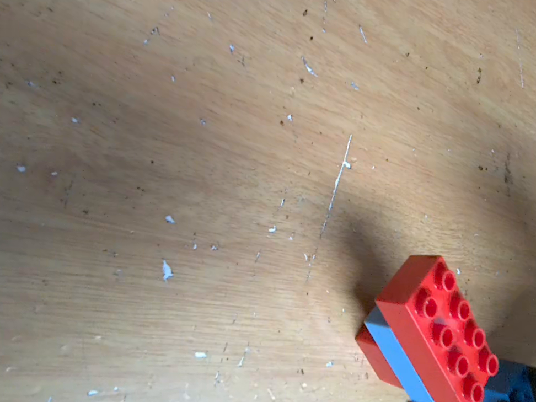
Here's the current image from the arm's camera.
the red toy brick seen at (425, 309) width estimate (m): 0.03
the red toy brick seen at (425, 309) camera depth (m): 0.16
